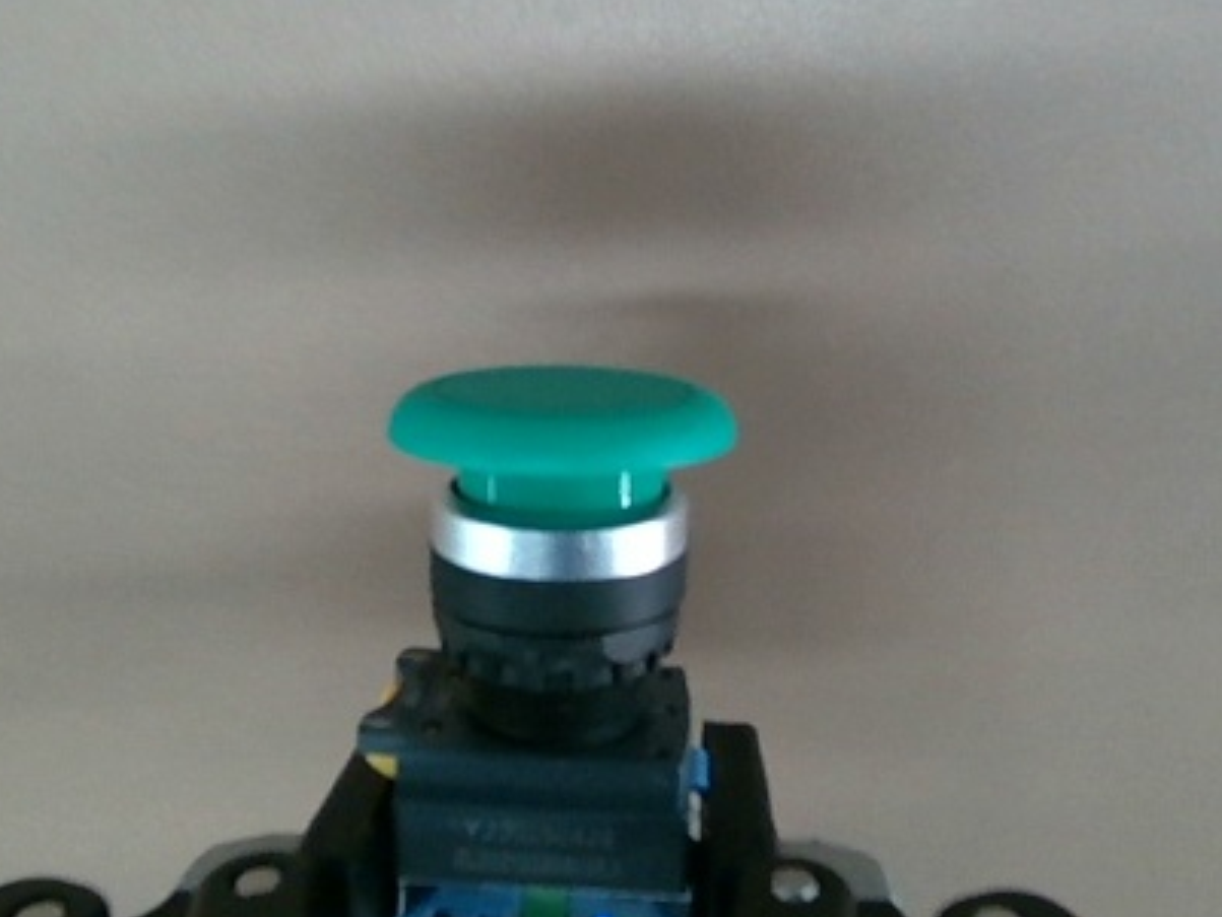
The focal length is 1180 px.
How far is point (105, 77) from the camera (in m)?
0.232
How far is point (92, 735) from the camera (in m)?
0.274
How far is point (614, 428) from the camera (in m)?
0.133
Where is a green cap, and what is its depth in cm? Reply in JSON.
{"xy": [553, 443], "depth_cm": 13.1}
